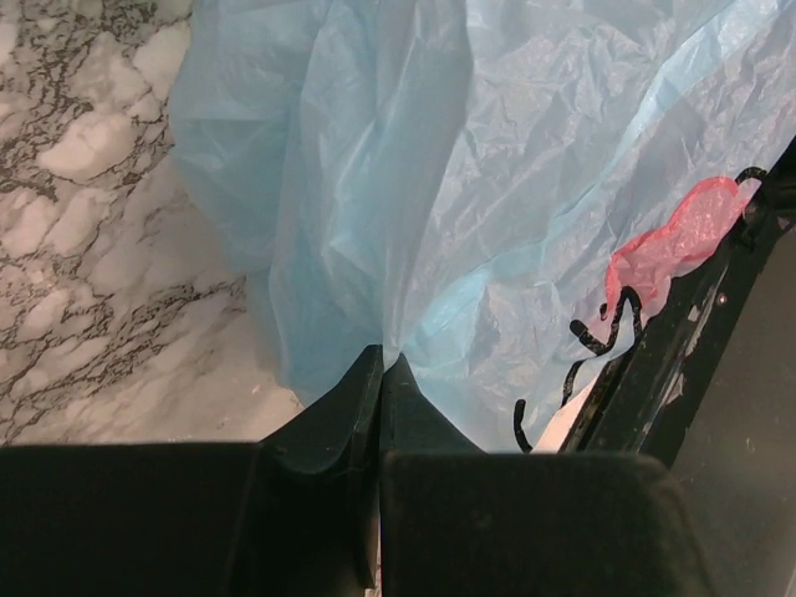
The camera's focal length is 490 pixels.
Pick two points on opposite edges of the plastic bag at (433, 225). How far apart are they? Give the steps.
True size ≈ 21.3 cm
Endpoints: (217, 225), (729, 225)
Size in pixels = 729 - 217 = 512 px
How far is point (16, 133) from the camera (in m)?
0.20
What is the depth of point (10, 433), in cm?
20.7
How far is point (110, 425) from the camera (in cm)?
22.5
